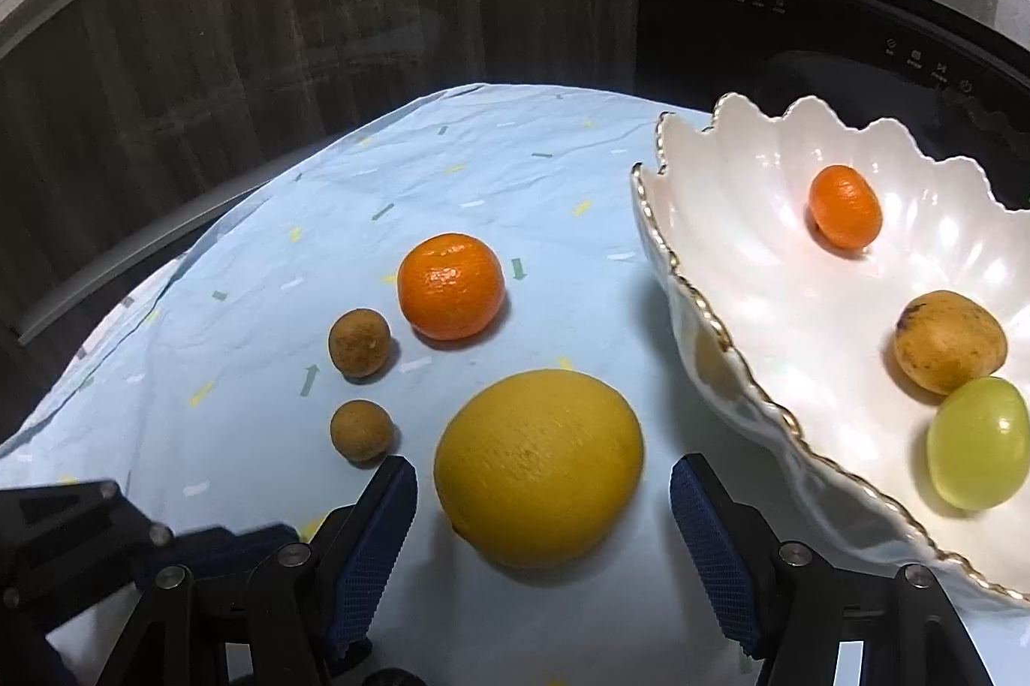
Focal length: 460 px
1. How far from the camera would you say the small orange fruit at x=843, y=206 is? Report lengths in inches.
7.6 inches.
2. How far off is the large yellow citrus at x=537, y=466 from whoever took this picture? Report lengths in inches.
4.0 inches.
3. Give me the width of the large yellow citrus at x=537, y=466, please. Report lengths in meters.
0.049 meters.
